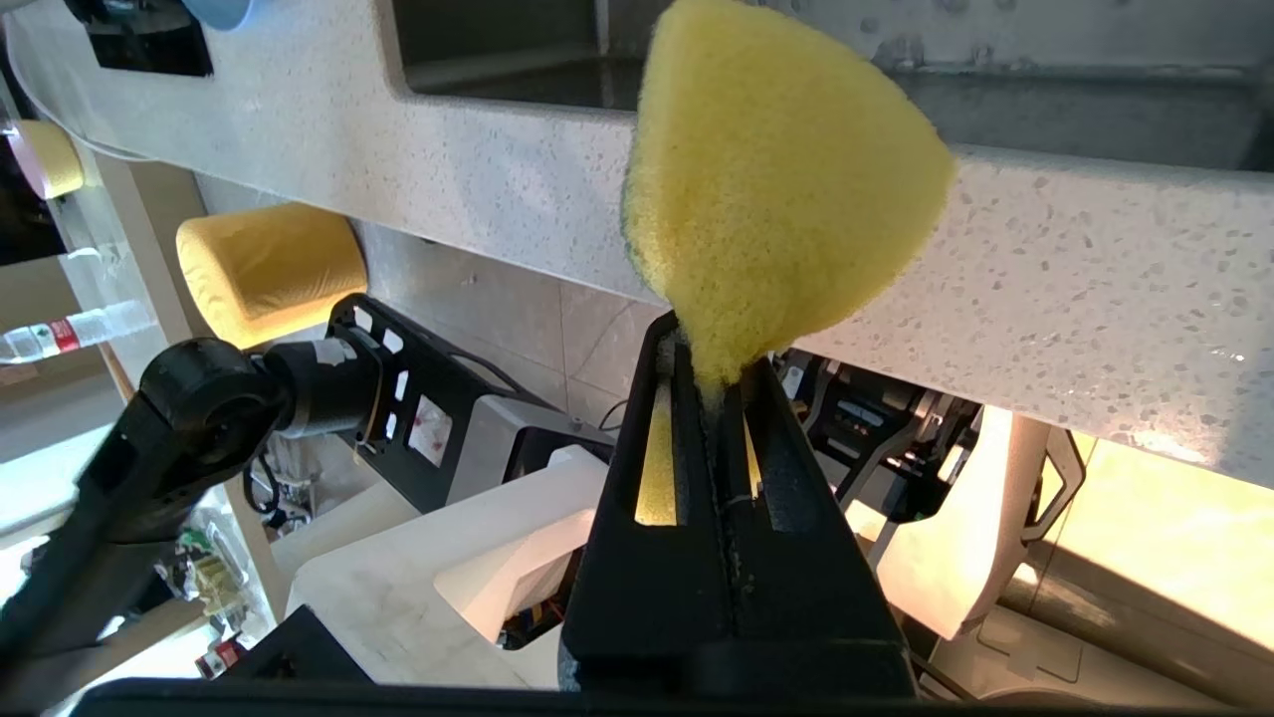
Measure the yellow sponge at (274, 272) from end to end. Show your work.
Physical size: about 38.6 cm
Edges: (254, 210), (294, 330)
Size in pixels = sqrt((294 - 254)^2 + (330 - 210)^2) = 126 px
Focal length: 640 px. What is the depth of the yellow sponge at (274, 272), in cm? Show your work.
Depth = focal length * physical size / size in pixels = 640 * 38.6 / 126 = 196.1 cm
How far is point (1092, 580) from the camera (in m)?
1.104
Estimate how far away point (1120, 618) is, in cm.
109.4
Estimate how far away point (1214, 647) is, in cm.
102.1
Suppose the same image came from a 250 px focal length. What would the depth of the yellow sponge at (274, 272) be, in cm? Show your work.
Depth = focal length * physical size / size in pixels = 250 * 38.6 / 126 = 76.6 cm
